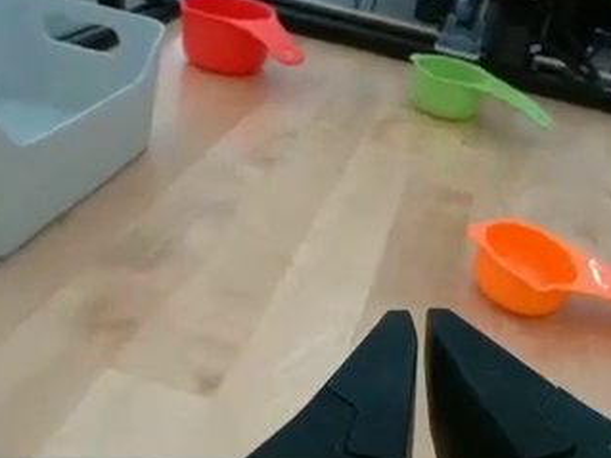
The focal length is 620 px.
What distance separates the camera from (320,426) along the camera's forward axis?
0.065m

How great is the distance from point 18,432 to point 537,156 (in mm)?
441

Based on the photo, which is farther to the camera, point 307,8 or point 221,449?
point 307,8

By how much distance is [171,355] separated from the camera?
27.9cm

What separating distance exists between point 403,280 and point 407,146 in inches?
7.28

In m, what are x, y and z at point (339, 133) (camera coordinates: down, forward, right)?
(-0.077, 0.504, 0.029)

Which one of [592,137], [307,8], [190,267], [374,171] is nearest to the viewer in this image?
[190,267]

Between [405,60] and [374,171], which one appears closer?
[374,171]

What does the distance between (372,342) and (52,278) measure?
10.12 inches

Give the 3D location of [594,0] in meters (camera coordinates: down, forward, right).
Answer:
(-0.371, 0.970, 0.470)

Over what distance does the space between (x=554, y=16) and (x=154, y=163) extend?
478mm

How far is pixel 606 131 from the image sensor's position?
608 millimetres

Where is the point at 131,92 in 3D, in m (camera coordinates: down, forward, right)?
(-0.080, 0.376, -0.101)

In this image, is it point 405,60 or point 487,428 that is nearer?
point 487,428

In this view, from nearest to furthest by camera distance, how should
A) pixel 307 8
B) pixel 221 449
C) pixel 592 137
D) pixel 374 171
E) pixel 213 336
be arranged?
pixel 221 449 < pixel 213 336 < pixel 374 171 < pixel 592 137 < pixel 307 8

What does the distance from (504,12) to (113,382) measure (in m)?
0.573

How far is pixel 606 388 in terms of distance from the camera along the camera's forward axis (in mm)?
293

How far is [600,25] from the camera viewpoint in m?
0.993

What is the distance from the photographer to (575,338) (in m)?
0.324

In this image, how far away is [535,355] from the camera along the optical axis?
0.308m

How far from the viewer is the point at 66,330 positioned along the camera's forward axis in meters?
0.284

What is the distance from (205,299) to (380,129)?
264 mm

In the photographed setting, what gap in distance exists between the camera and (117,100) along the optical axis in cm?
36.6
